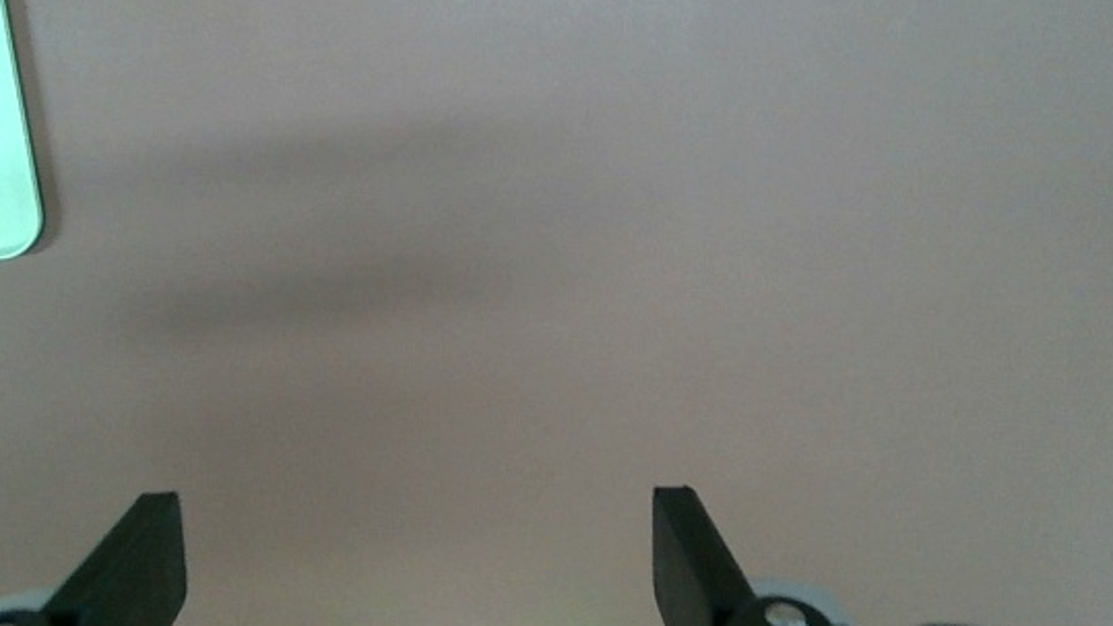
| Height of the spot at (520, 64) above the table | 0 centimeters |
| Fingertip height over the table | 42 centimeters |
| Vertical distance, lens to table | 57 centimeters |
